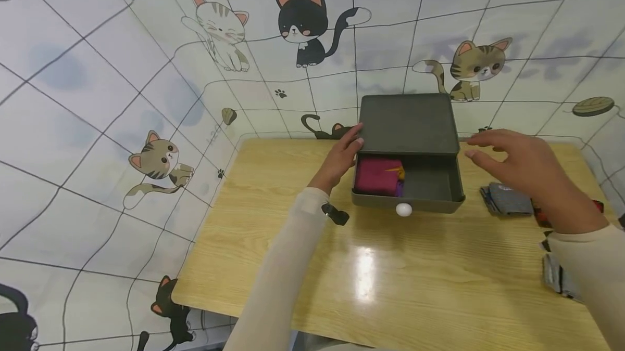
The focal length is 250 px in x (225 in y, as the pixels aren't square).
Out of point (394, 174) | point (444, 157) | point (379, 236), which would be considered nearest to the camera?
point (394, 174)

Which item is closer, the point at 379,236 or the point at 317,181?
the point at 317,181

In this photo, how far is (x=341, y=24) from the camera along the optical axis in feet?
1.619

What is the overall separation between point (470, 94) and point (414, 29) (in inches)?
9.94

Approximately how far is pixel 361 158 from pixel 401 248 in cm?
25.7

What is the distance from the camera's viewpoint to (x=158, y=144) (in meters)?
0.542

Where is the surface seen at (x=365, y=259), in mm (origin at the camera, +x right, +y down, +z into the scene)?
(124, 218, 583)

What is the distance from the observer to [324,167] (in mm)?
506

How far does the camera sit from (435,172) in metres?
0.533

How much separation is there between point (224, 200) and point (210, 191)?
5.3 centimetres

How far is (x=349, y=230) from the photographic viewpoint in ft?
2.084

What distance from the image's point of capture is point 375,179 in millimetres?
496

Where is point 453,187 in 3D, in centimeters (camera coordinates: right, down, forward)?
(28.3, 2.7, 50.1)

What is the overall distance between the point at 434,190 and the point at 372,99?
276 millimetres

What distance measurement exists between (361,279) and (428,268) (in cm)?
14.9

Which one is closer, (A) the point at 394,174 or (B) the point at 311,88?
(A) the point at 394,174

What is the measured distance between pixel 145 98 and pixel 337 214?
1.541 feet

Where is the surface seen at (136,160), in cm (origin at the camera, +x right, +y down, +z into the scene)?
(-35.6, -3.3, 49.4)

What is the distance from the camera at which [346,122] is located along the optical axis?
29.74 inches

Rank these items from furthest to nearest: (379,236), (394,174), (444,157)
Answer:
(379,236), (444,157), (394,174)

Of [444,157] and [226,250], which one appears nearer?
[444,157]

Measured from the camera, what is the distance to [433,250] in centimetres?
57.5

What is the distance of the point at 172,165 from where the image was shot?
585 millimetres
